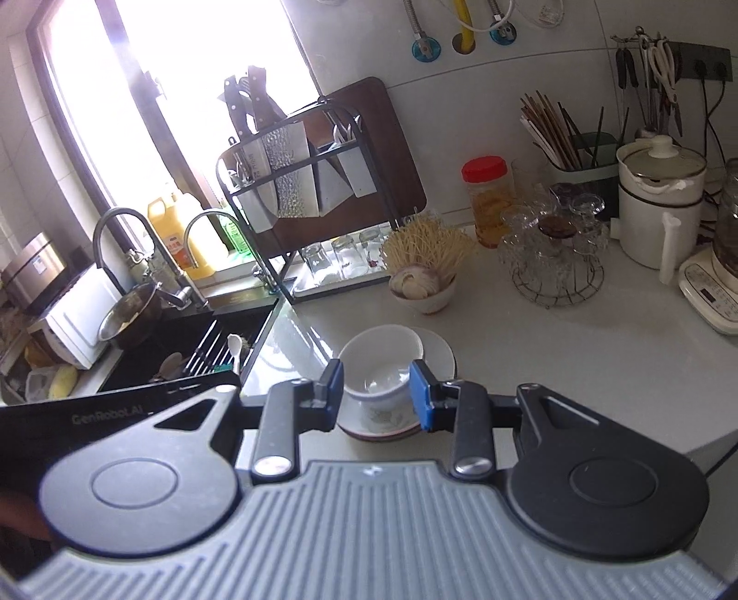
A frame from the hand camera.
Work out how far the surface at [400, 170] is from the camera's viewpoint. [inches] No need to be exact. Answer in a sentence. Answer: In this image, the depth of the surface at [400, 170] is roughly 26 in.
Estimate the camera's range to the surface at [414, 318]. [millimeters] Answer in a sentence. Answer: From the lens, the surface at [414, 318] is about 595 mm away.
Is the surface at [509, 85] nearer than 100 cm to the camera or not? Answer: yes
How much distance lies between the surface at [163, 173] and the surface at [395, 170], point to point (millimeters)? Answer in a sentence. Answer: The surface at [395, 170] lies at a distance from the surface at [163, 173] of about 861 mm.
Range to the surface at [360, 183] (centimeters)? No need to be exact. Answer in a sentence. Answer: The surface at [360, 183] has a depth from the camera of 59 cm.
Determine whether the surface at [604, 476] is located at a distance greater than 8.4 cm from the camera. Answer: no
